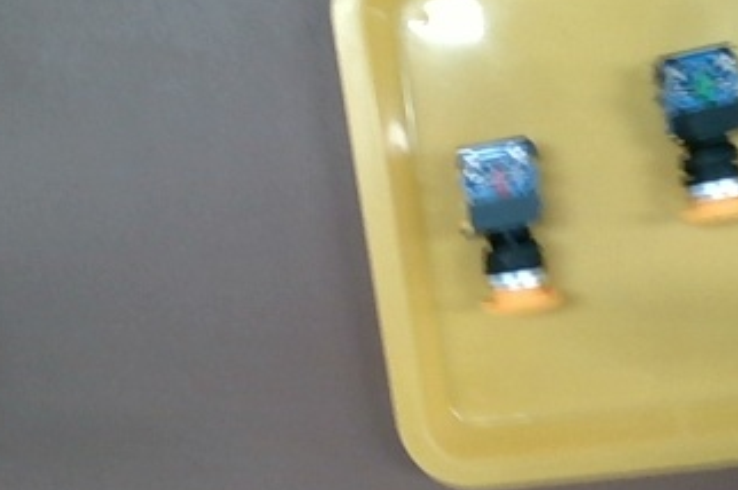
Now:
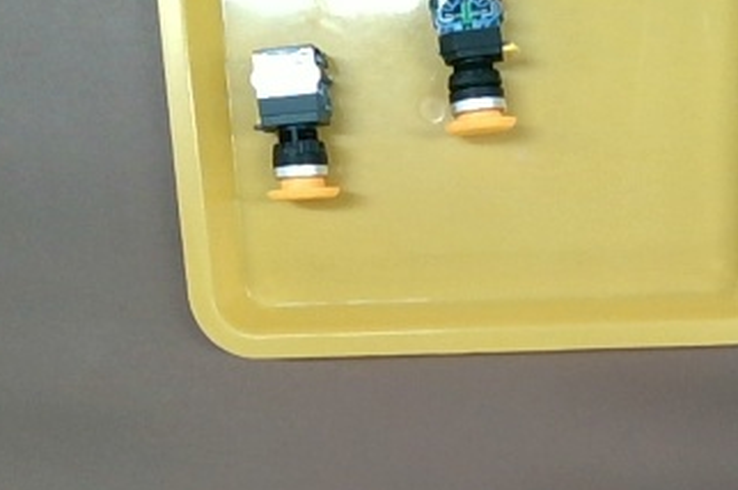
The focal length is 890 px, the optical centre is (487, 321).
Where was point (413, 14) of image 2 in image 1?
[638, 89]
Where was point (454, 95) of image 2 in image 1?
[690, 178]
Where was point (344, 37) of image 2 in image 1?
[557, 121]
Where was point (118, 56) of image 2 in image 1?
[294, 162]
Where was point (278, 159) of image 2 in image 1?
[491, 266]
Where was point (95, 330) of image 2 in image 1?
[284, 465]
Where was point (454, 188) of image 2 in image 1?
[687, 280]
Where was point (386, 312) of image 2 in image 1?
[615, 424]
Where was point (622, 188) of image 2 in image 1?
out of view
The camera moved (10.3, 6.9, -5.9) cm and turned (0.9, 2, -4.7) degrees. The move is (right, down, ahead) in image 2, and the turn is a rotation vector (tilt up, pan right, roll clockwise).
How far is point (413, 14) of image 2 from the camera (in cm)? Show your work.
Match in image 1: (638, 89)
Lens distortion: small
Corrected for the turn = (638, 89) rotated by (-0.9, -2, 4.7) degrees = (623, 117)
Parallax in x = 623 - 413 = 210 px
Pixels from centre = 623 - 487 = 136 px
Depth = (focal length * move right - pixels from centre * move ahead) / parallax = (890 * 10.3 - 136 * (-5.9)) / 210 = (9167 - (-802.4)) / 210 = 9969.4 / 210 = 47.5 cm
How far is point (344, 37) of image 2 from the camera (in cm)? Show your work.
Match in image 1: (557, 121)
Lens distortion: small
Corrected for the turn = (557, 121) rotated by (-0.9, -2, 4.7) degrees = (541, 141)
Parallax in x = 541 - 344 = 197 px
Pixels from centre = 541 - 487 = 54 px
Depth = (focal length * move right - pixels from centre * move ahead) / parallax = (890 * 10.3 - 54 * (-5.9)) / 197 = (9167 - (-318.6)) / 197 = 9485.6 / 197 = 48.2 cm
